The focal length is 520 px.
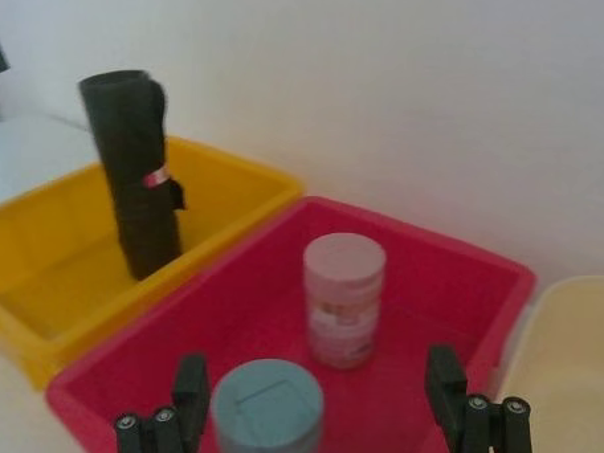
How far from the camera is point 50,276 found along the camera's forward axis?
0.43 m

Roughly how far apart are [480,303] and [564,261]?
3.06 inches

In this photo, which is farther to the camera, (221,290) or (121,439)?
(221,290)

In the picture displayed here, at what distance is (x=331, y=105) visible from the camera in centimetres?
42.5

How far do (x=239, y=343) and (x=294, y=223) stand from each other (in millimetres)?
97

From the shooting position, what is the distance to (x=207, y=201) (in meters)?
0.48

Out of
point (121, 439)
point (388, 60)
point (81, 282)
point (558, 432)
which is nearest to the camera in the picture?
point (121, 439)

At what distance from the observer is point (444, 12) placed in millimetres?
342

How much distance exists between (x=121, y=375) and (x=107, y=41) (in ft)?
1.34

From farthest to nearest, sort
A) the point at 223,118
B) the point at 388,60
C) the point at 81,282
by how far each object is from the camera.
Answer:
the point at 223,118 > the point at 81,282 > the point at 388,60

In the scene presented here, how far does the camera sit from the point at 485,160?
373mm

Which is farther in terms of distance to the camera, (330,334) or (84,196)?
(84,196)

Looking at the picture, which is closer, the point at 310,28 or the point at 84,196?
the point at 310,28

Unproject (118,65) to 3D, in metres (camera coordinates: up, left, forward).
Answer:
(0.174, 0.198, 0.569)

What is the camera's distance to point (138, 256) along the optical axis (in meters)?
0.40

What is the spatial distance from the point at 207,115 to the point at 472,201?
26.6cm

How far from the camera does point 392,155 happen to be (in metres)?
0.41

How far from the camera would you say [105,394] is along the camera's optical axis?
272mm

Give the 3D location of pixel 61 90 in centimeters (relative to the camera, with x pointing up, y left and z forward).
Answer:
(17.4, 31.0, 67.5)

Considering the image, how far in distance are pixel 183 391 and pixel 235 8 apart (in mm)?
363

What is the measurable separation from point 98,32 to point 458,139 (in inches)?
15.86

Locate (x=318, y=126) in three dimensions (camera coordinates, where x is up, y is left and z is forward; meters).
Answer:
(0.083, -0.014, 0.442)

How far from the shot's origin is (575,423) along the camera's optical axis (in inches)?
12.10
